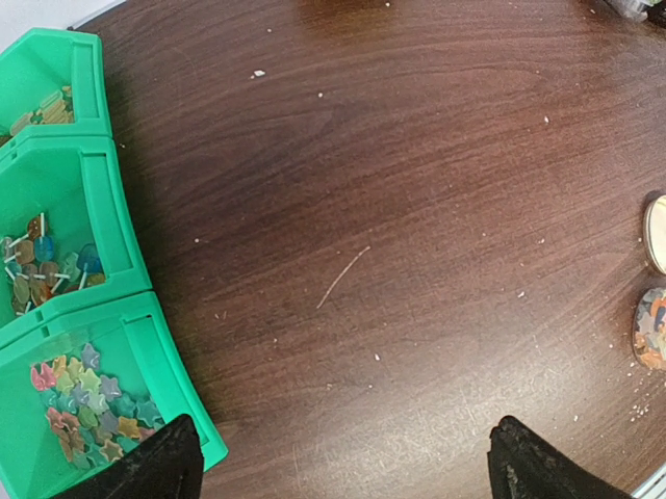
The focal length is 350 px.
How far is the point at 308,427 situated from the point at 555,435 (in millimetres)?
211

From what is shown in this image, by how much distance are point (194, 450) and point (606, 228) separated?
34.2 cm

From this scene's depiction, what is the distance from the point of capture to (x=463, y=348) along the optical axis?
24.1 centimetres

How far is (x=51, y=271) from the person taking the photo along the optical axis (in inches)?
8.62

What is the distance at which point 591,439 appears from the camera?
0.788 feet

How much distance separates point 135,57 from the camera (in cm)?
24.8

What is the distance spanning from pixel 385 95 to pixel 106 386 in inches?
12.48

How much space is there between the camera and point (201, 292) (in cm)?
23.5

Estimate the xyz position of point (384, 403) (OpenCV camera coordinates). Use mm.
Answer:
(30, 103, 235)

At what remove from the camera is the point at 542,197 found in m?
0.255

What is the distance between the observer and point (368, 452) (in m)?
0.231

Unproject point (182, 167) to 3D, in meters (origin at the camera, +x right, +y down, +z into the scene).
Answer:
(-0.121, -0.070, 0.242)

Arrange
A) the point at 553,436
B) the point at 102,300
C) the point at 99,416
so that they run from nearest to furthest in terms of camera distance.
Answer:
the point at 102,300, the point at 99,416, the point at 553,436

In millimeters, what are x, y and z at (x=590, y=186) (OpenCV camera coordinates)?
(226, -67, 259)

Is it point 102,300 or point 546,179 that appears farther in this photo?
point 546,179

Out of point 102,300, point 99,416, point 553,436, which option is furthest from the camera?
point 553,436

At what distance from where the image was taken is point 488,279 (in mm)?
247

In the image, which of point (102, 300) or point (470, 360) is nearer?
point (102, 300)

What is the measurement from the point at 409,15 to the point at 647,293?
352mm

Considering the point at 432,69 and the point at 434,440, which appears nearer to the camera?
the point at 434,440

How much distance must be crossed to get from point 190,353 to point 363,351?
124mm

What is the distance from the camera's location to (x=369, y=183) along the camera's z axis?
0.248 meters

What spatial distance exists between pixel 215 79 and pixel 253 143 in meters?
0.072
